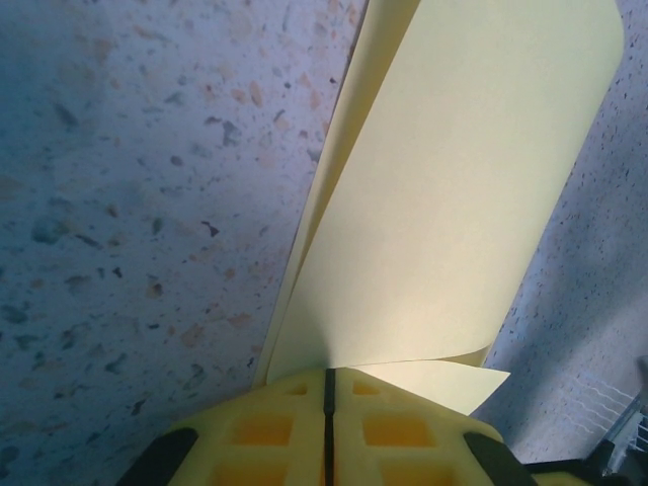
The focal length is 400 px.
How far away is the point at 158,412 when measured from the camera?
2.68 inches

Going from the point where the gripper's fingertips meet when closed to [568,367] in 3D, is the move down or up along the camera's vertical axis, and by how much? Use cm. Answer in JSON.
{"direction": "down", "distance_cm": 4.2}

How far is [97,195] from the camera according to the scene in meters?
0.052

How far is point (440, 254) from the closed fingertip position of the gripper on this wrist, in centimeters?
4.5

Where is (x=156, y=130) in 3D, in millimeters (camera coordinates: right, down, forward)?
(-23, -15, 54)

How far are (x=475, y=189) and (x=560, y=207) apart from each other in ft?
0.223

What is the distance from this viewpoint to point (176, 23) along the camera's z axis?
5.1cm

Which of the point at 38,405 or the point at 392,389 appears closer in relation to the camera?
the point at 38,405

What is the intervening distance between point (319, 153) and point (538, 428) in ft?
0.818

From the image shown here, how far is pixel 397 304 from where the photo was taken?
0.101 metres

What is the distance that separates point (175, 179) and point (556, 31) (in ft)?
0.361

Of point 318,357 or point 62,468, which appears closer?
point 62,468

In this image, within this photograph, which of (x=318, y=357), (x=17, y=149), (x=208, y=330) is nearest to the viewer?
(x=17, y=149)

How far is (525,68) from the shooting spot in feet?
0.339

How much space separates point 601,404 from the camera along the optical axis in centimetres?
35.5

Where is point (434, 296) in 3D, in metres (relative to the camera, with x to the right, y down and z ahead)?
(0.031, 0.015, 0.111)

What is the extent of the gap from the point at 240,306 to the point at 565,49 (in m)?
0.116

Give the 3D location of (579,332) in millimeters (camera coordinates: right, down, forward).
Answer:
(150, 53, 229)

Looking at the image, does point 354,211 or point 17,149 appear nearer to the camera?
point 17,149

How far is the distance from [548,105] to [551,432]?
0.240 metres

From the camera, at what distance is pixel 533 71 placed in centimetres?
10.6

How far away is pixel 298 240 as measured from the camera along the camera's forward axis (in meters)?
0.076

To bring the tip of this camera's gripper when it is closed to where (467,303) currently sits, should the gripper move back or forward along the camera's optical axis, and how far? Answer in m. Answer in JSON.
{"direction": "forward", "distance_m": 0.031}

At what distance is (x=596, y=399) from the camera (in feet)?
1.090

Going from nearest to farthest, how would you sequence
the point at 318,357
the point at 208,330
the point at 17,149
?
the point at 17,149
the point at 208,330
the point at 318,357

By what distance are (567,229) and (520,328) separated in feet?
0.151

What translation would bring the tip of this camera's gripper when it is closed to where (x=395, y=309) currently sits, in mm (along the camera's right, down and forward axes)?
(17, -17, 9)
